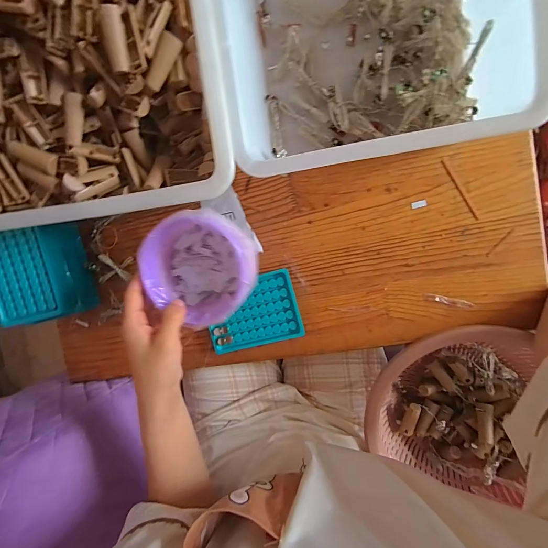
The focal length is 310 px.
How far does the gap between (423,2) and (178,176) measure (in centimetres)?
31.1

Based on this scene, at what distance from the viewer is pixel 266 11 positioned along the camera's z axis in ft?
1.25

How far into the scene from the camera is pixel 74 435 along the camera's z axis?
1.216ft

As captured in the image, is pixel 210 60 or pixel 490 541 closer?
pixel 490 541

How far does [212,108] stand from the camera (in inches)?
11.47

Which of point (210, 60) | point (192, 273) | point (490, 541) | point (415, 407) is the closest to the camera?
point (490, 541)

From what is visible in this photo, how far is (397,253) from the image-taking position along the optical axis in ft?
1.29

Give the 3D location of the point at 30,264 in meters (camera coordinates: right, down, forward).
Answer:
(-0.316, -0.013, 0.397)

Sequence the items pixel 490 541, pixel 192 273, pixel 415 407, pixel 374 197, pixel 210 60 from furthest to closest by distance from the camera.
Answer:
pixel 415 407 > pixel 374 197 > pixel 192 273 > pixel 210 60 > pixel 490 541

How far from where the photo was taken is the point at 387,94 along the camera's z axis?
1.154ft

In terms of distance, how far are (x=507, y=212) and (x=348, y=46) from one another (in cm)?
27.6

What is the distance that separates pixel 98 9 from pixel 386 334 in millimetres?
455

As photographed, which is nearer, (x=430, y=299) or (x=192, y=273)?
(x=192, y=273)

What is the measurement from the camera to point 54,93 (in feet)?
1.00

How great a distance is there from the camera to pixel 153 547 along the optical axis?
0.853 feet

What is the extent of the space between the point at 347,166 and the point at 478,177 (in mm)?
155

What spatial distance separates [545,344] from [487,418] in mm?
151

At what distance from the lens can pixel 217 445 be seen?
434mm

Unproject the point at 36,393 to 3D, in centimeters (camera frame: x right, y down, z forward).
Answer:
(-37.0, 18.6, 47.7)

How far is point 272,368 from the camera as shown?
0.52 metres

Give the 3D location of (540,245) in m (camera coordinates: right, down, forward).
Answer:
(0.317, -0.034, 0.364)

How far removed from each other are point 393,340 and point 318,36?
396 millimetres
